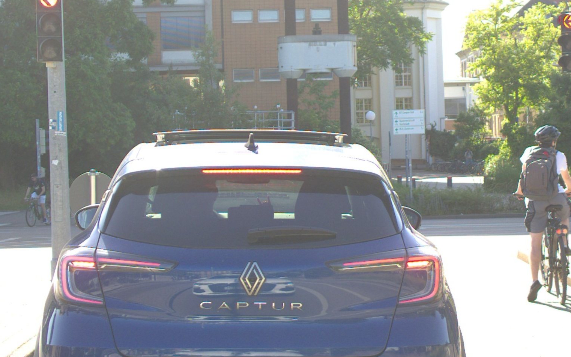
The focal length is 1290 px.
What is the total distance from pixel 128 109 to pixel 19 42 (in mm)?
5254

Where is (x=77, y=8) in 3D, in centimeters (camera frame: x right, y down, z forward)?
(-1008, -821, 6238)

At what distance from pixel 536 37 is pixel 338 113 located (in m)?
20.5

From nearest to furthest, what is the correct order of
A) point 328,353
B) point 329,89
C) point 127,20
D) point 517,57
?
1. point 328,353
2. point 127,20
3. point 329,89
4. point 517,57

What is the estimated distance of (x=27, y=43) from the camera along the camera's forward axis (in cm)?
5300

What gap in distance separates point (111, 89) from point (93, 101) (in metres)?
1.45

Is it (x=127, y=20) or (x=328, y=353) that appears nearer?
(x=328, y=353)

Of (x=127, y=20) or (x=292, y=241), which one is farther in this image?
(x=127, y=20)

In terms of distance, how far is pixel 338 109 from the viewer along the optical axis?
66.7 m

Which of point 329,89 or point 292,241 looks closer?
point 292,241

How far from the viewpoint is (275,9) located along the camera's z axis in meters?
79.5

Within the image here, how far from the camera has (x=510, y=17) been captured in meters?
78.4

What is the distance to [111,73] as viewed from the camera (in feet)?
175

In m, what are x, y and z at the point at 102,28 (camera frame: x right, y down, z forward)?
(-7.63, -6.24, 53.75)

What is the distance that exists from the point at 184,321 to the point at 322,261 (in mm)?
575

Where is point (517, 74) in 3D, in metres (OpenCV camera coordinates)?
(13.63, -6.09, 75.42)

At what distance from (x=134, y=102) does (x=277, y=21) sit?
25805 mm

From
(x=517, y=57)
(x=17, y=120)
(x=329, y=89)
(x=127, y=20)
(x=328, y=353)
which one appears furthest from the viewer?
(x=517, y=57)

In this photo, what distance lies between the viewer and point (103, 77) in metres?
52.7

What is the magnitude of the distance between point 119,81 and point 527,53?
3088 cm

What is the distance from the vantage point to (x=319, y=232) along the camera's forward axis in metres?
4.89

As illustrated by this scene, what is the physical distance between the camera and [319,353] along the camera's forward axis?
486 centimetres

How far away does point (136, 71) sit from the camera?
64145 millimetres
